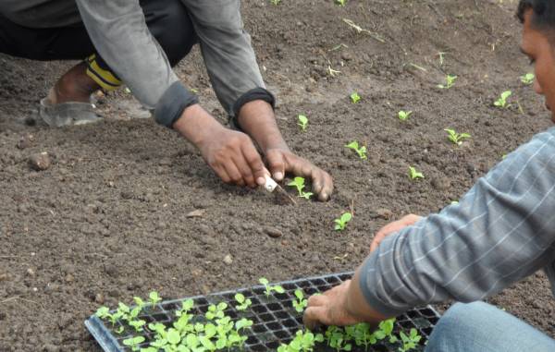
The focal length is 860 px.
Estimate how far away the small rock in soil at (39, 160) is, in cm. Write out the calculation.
Edge pixels: (28, 161), (50, 161)
Physical size ≈ 9.2 cm
Size in pixels = 50 - 28 = 22 px
Distance = focal length × physical size / size in pixels = 860 × 9.2 / 22 = 359.6 cm
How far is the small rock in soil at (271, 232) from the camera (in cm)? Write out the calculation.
Edge pixels: (263, 229), (282, 234)
Physical size ≈ 7.6 cm
Size in pixels = √((282 - 263)² + (234 - 229)²) = 20 px
Distance = focal length × physical size / size in pixels = 860 × 7.6 / 20 = 326.8 cm
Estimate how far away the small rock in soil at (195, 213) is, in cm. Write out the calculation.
Edge pixels: (186, 214), (205, 212)
Physical size ≈ 7.1 cm
Size in pixels = √((205 - 186)² + (214 - 212)²) = 19 px
Distance = focal length × physical size / size in pixels = 860 × 7.1 / 19 = 321.4 cm
